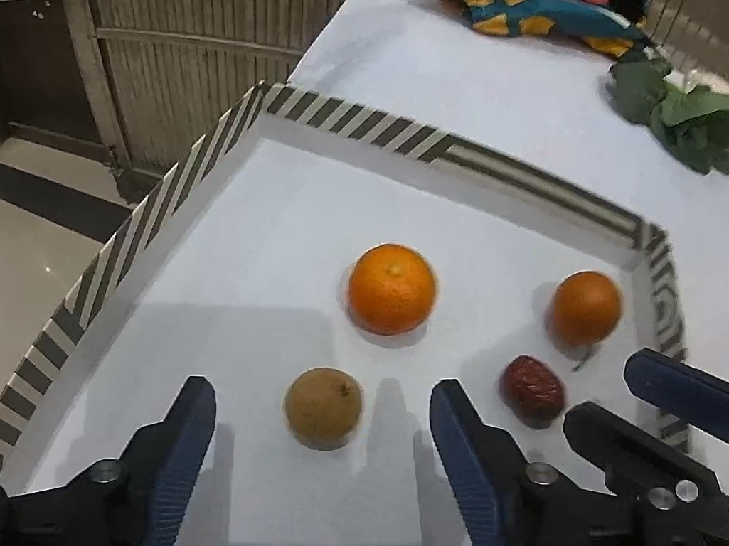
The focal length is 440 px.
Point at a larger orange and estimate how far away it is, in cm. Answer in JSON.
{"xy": [392, 289], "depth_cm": 15.2}
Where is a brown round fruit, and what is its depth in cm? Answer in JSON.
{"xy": [323, 408], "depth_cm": 13.1}
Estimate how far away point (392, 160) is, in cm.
21.1
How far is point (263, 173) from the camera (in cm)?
21.6
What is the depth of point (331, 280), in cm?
18.2
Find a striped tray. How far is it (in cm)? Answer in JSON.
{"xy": [156, 218], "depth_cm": 16.4}
